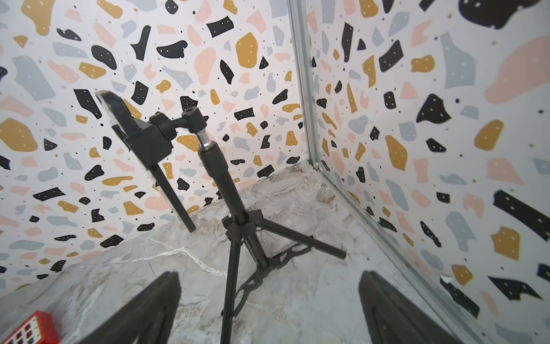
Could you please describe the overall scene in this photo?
A black stand with spread legs and an angled upper arm is set up in the corner of a small enclosed space. The walls are covered in a terrazzo-like pattern of black, mustard, pink and grey-blue shapes on white, and the floor has a pale marbled look. Dark gripper fingers show at the bottom of the frame, and part of a red object is visible in the lower left corner.
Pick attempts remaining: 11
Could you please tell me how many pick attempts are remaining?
11 pick attempts
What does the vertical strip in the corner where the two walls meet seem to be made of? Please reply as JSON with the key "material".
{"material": "metal"}
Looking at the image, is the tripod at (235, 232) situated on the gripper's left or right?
left
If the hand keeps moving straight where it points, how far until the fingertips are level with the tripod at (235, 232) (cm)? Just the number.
15.8
